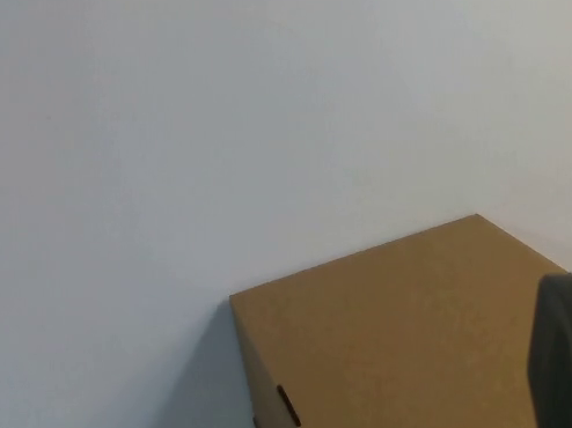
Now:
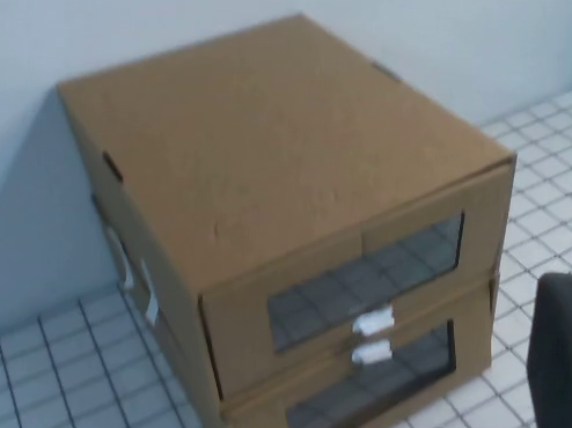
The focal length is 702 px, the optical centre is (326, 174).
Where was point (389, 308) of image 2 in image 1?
out of view
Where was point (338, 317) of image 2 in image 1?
out of view
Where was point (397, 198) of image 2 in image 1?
out of view
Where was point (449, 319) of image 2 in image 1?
out of view
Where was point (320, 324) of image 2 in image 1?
out of view
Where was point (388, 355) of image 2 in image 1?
out of view
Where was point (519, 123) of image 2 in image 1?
out of view
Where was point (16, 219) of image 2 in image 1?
out of view
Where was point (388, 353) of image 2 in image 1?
out of view
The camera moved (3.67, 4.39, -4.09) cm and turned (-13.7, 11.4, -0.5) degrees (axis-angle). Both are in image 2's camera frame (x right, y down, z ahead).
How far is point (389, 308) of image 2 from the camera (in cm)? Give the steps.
In image 1: out of view, so can't triangulate
Depth by eye ≈ 56.8 cm
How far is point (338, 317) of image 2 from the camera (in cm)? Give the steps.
In image 1: out of view, so can't triangulate
Depth by eye ≈ 54.7 cm
